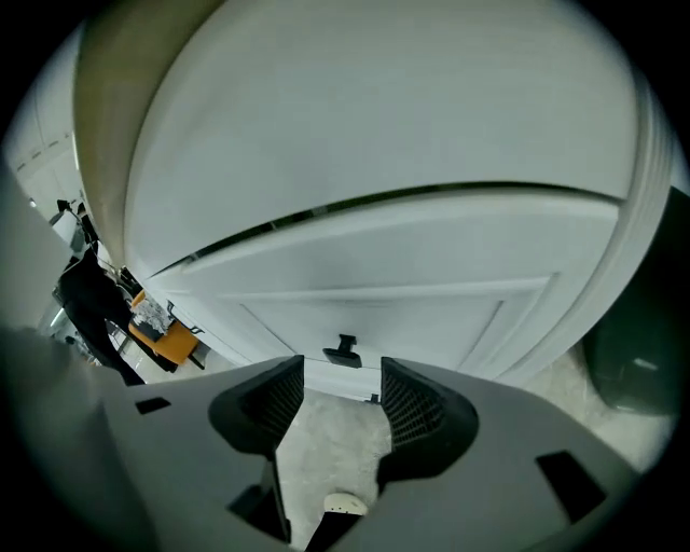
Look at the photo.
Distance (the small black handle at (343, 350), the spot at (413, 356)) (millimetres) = 62
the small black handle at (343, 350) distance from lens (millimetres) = 128
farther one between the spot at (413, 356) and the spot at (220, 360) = spot at (220, 360)
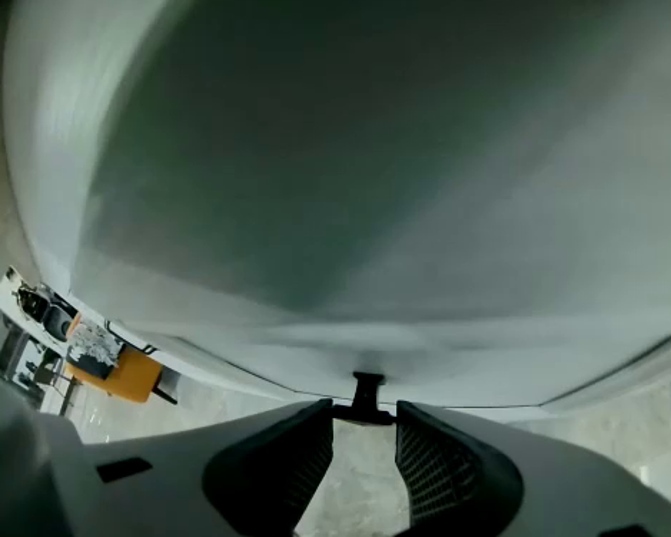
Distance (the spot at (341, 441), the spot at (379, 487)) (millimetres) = 160
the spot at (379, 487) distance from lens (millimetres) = 371
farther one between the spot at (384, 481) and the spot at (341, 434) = spot at (341, 434)
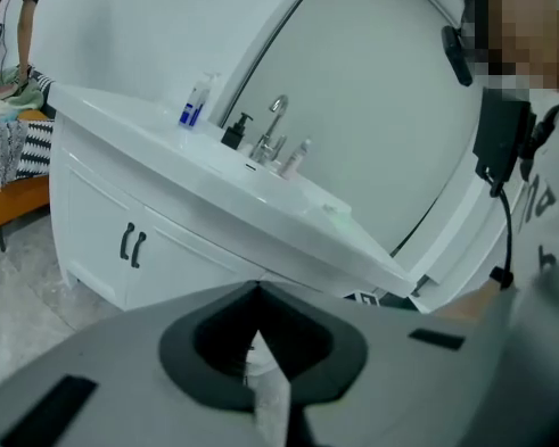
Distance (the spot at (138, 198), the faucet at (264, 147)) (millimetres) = 463
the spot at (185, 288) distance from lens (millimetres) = 385
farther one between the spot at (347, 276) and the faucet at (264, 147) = faucet at (264, 147)
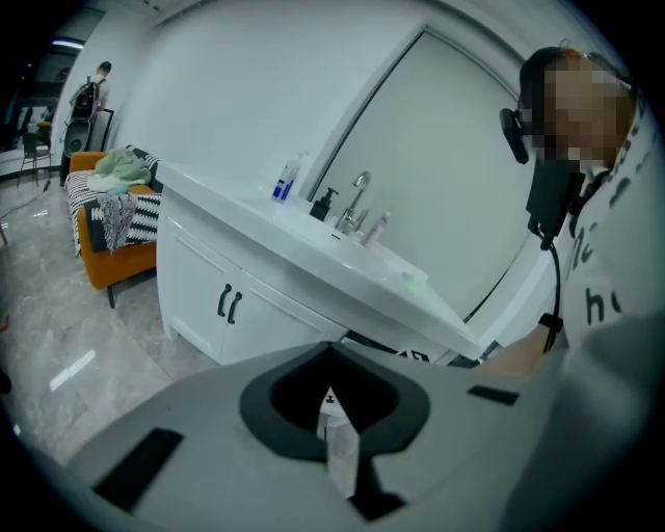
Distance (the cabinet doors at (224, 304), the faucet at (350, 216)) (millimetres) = 550
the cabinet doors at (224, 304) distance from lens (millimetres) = 371
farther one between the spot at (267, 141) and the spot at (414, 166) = spot at (414, 166)
